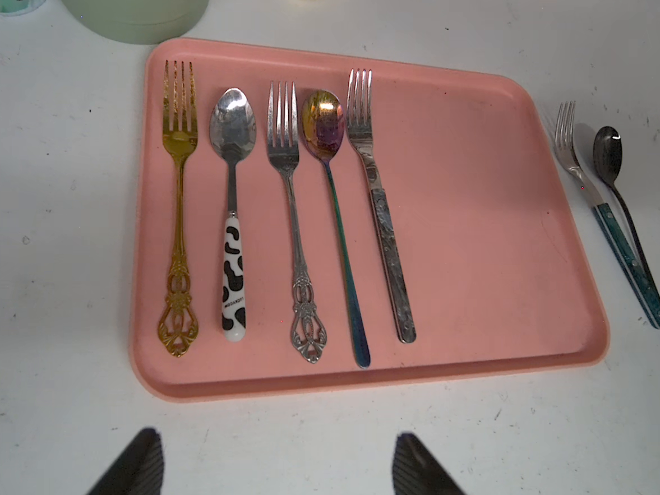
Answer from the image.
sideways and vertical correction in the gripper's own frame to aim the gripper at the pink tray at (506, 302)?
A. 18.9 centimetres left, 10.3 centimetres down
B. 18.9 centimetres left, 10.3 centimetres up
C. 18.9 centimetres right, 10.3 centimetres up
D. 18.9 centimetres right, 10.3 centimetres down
D
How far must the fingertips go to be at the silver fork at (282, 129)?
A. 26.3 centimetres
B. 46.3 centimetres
A
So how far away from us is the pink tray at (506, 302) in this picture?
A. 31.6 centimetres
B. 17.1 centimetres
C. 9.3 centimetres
A
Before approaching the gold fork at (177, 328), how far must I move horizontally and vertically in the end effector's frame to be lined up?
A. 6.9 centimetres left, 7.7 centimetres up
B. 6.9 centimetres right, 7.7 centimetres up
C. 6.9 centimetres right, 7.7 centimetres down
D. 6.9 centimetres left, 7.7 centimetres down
D
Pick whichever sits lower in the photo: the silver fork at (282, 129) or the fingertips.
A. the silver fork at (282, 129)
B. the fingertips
B
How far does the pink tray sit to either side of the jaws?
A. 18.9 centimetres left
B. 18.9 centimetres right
B
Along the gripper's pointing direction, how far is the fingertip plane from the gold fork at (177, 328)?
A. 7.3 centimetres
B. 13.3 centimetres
B
